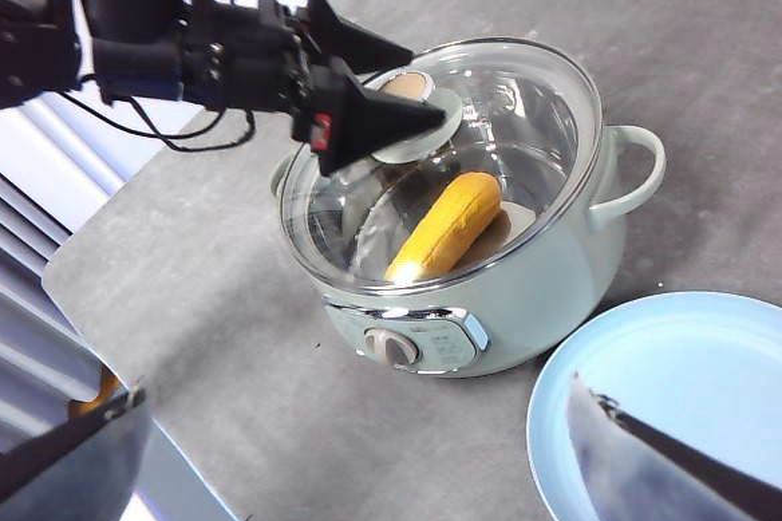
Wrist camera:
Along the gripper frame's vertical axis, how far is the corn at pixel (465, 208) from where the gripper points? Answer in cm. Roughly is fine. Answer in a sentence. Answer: The up/down move of the end effector in its own frame that lines it up with the corn at pixel (465, 208) is 4 centimeters down.
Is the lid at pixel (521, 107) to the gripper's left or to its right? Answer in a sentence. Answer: From the hand's current position, the lid at pixel (521, 107) is to the right.
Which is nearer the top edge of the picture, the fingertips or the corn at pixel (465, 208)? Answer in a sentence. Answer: The corn at pixel (465, 208) is nearer the top of the picture than the fingertips.
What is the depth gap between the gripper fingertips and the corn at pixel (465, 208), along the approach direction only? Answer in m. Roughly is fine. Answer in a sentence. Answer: To be level with the corn at pixel (465, 208), the gripper must still advance 0.34 meters.
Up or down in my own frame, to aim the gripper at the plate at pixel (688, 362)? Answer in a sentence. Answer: To aim directly at the plate at pixel (688, 362), the end effector must shift, in its own frame, down.
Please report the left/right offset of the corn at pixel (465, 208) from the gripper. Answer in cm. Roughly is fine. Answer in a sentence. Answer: Seen from the wrist camera, the corn at pixel (465, 208) is offset from the fingertips by 8 centimeters to the right.
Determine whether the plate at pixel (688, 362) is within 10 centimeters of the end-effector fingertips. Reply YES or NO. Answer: NO.
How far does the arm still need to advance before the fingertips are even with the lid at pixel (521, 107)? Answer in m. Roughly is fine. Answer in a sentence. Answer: The along-axis distance from the fingertips to the lid at pixel (521, 107) works out to 0.38 meters.
